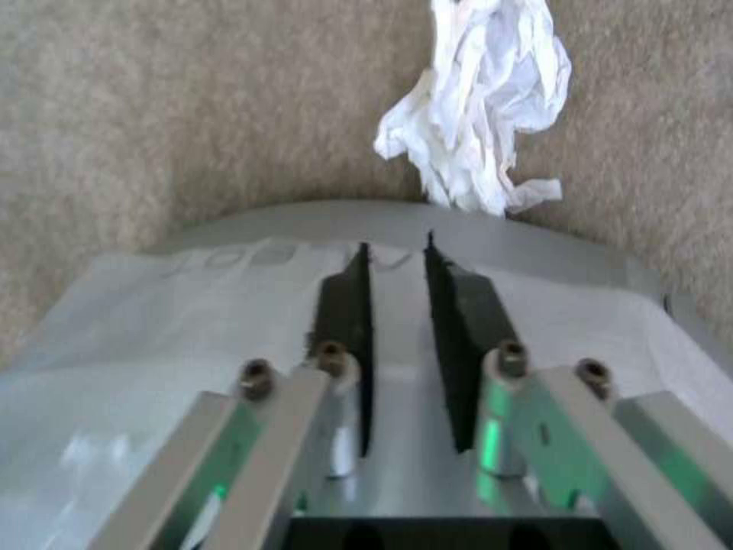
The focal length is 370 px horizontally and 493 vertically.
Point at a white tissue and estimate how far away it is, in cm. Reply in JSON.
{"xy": [495, 82], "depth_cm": 17.1}
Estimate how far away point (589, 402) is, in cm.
6.6
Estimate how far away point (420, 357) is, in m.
0.121
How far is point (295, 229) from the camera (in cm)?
17.6
